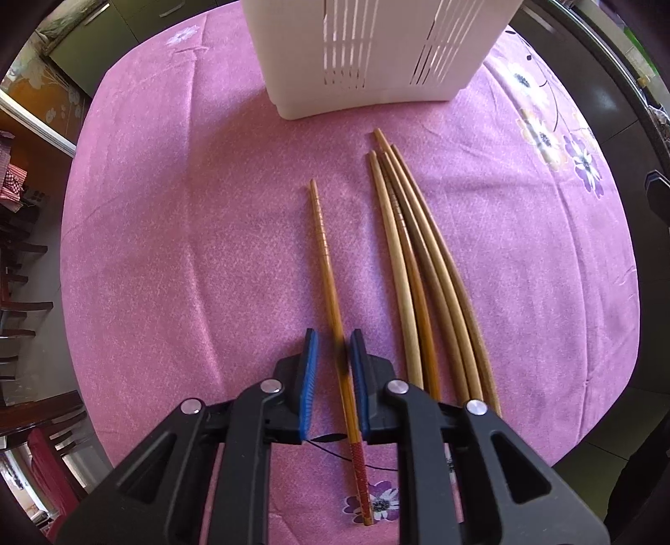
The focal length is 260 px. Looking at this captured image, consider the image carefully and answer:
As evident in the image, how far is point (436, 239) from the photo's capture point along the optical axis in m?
0.132

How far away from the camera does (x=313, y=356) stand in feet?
0.335

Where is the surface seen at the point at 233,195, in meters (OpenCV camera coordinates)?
(-0.056, -0.045, 0.135)

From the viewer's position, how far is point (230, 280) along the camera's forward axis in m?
0.130

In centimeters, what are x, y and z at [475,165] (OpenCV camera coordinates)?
(9.4, -7.1, 13.8)

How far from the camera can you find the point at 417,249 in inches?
5.15

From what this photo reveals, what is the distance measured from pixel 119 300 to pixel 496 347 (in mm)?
242

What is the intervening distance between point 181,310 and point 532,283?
0.715 feet

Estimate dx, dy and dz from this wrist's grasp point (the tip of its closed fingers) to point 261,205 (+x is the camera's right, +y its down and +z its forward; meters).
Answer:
(-0.038, -0.073, 0.003)

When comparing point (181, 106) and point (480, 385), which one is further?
point (181, 106)

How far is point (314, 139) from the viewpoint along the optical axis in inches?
5.44

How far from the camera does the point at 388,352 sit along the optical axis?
5.03 inches

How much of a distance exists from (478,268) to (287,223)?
11.0cm

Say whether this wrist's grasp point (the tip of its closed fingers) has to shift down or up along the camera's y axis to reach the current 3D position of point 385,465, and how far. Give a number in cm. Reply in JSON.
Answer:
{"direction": "down", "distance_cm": 8.0}

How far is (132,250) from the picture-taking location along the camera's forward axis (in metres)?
0.131

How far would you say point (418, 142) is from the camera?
13.9 centimetres

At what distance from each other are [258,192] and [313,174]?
0.105 feet

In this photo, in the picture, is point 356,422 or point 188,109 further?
point 188,109

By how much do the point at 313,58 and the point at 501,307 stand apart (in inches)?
6.68

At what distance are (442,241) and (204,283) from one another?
0.133 metres

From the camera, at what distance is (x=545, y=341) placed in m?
0.128

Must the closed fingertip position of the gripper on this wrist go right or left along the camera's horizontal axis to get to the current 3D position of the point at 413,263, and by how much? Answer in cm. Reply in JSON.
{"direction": "right", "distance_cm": 4.3}

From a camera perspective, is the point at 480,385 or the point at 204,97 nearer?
the point at 480,385

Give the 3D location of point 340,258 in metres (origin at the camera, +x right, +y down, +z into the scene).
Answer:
(0.004, -0.009, 0.131)

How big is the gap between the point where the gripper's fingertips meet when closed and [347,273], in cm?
3.6
